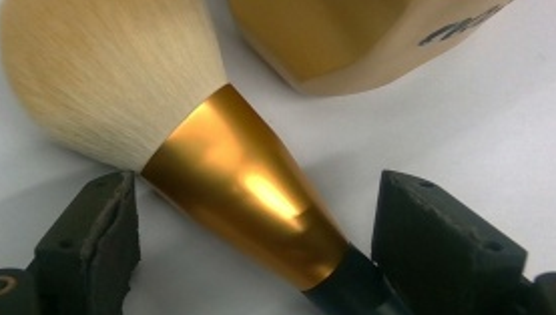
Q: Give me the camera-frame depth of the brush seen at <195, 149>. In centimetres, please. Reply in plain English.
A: The brush seen at <195, 149> appears at a camera distance of 9.4 cm.
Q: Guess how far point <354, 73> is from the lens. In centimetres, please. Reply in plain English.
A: Point <354, 73> is at a depth of 10.5 cm.
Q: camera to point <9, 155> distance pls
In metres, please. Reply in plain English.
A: The camera is separated from point <9, 155> by 0.104 m.
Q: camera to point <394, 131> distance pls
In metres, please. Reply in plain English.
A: The camera sees point <394, 131> at a depth of 0.130 m.
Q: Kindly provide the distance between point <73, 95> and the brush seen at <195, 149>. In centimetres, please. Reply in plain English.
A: Taking depth into account, point <73, 95> and the brush seen at <195, 149> are 2.8 cm apart.
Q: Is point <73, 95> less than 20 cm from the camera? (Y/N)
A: Y
